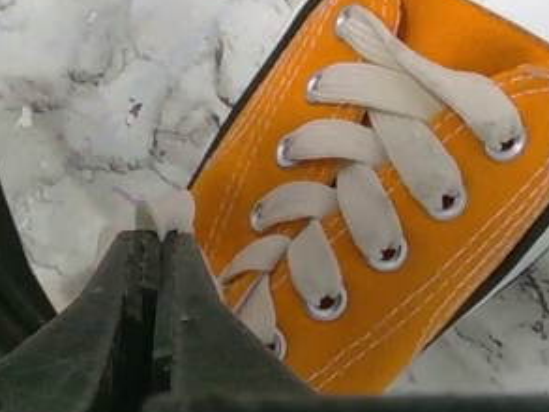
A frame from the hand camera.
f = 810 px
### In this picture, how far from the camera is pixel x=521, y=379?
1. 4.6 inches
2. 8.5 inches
2

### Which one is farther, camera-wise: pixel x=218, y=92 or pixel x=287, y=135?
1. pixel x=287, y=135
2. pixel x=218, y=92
2

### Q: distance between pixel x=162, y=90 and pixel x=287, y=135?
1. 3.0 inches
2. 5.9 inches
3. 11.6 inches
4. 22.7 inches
1

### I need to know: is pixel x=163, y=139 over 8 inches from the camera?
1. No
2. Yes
2

